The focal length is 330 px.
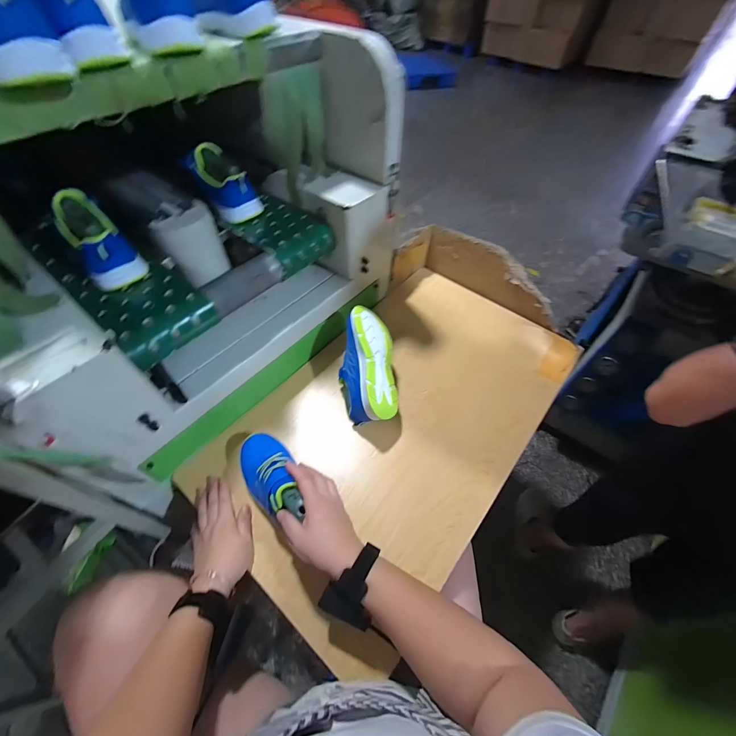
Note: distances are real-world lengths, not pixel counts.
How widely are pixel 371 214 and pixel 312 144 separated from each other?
0.169 m

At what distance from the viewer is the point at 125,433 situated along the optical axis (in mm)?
477

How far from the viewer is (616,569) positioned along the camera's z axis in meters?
1.154

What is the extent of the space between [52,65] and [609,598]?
1760 millimetres

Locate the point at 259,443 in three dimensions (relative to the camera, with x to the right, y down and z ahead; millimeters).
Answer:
(-194, 134, 581)

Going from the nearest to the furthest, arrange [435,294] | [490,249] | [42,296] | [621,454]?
[42,296] < [490,249] < [435,294] < [621,454]

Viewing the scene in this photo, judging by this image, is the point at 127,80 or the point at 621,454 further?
the point at 621,454

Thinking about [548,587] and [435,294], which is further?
[548,587]

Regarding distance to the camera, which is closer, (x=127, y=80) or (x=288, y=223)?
(x=127, y=80)

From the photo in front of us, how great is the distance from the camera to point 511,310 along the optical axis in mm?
855

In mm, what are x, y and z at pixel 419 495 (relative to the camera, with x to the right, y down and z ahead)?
(94, 233, 594)

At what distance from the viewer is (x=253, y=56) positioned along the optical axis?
471 mm

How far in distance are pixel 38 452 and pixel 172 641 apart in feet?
0.896

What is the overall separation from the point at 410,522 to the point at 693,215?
78.6 centimetres

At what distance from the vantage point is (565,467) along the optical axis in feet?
4.552

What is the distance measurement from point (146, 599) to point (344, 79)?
0.848 metres

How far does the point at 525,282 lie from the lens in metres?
0.800

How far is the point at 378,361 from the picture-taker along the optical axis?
2.090 ft

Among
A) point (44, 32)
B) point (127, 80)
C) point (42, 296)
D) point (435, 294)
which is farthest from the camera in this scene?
point (435, 294)

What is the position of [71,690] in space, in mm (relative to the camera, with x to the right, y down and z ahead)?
(-347, 378, 383)

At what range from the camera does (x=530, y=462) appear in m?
1.411

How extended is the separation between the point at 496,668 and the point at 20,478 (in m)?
0.535

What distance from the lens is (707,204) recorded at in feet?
2.004
